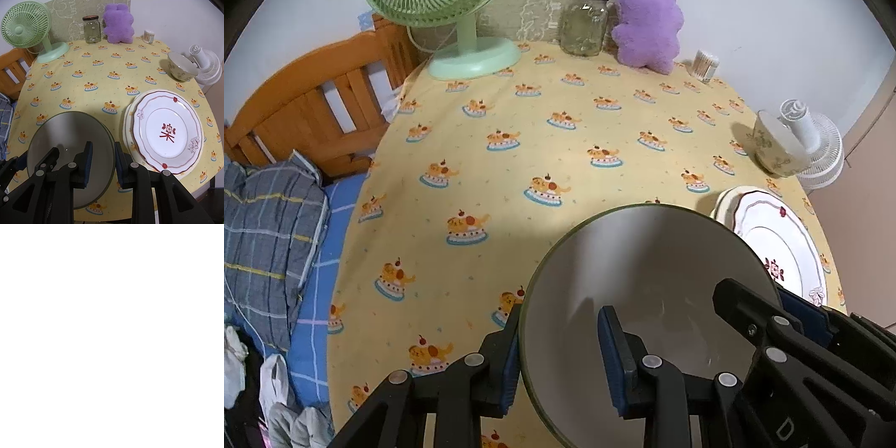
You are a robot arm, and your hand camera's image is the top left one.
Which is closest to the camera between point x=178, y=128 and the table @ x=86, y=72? point x=178, y=128
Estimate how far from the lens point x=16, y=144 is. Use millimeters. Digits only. 198
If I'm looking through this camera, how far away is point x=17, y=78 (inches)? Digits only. 20.1
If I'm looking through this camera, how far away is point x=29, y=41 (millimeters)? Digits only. 225
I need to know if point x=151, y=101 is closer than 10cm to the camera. no
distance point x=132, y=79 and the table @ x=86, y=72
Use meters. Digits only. 0.148
